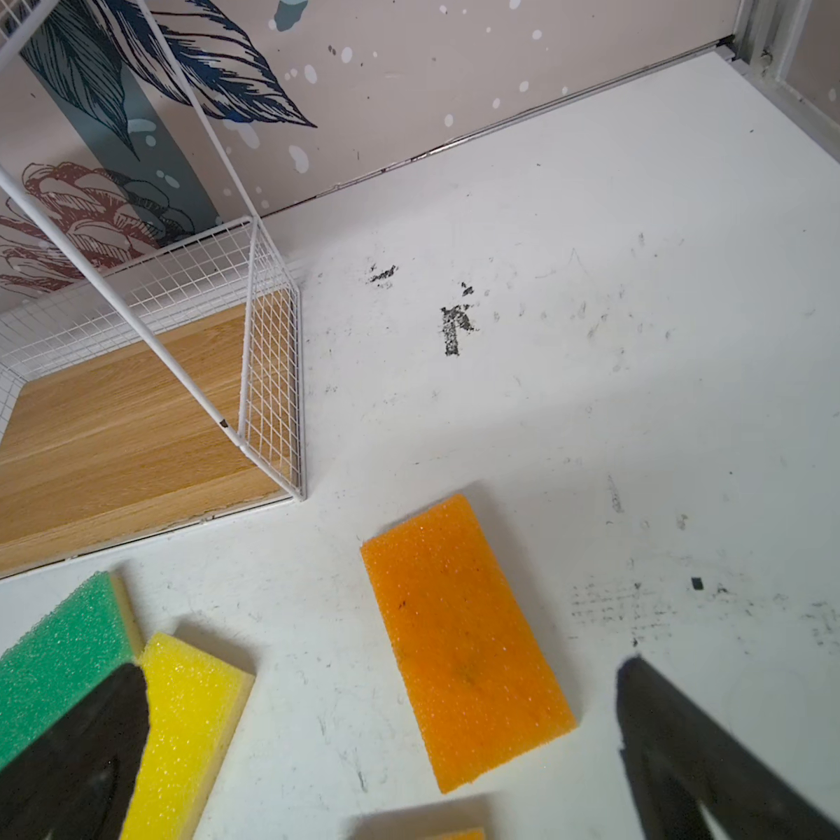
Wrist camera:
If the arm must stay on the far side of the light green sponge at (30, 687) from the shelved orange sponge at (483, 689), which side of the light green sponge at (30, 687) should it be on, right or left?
left
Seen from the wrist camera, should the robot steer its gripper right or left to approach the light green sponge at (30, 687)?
left
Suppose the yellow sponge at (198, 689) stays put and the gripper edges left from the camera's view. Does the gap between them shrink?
yes
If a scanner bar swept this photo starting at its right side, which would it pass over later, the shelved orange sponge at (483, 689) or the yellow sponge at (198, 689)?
the yellow sponge
